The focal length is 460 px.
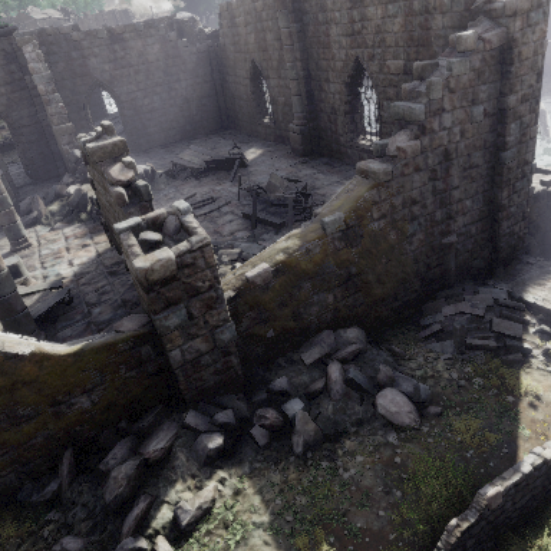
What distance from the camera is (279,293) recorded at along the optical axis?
1003 centimetres

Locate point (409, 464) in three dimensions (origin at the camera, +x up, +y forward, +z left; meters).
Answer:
(-3.40, 8.57, -2.47)

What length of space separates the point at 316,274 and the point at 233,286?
6.51ft

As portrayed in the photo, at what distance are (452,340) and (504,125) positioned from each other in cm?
570

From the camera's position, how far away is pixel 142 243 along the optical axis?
862 centimetres

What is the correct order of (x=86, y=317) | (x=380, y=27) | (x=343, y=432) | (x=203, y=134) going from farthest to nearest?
1. (x=203, y=134)
2. (x=380, y=27)
3. (x=86, y=317)
4. (x=343, y=432)

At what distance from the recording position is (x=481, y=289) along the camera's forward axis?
12461mm

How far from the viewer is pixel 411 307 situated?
1256 centimetres

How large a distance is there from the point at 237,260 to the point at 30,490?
6.22 metres

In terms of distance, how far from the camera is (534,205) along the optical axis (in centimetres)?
1366

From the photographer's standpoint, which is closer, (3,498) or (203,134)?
(3,498)

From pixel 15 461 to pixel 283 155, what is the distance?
52.6 feet

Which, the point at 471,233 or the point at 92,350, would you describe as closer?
the point at 92,350

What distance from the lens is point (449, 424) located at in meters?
9.27

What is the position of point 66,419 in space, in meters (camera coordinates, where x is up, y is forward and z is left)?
(-2.55, 8.75, 3.74)

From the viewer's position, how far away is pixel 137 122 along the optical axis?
85.1ft

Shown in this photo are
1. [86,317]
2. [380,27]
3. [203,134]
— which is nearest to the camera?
[86,317]

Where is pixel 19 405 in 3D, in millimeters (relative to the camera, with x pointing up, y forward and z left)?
(-2152, 8244, 4316)

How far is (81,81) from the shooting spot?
23755mm

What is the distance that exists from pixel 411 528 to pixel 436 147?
26.5ft

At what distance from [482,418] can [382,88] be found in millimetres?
10830

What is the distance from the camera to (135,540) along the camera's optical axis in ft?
25.3

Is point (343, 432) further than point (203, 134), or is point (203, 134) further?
point (203, 134)
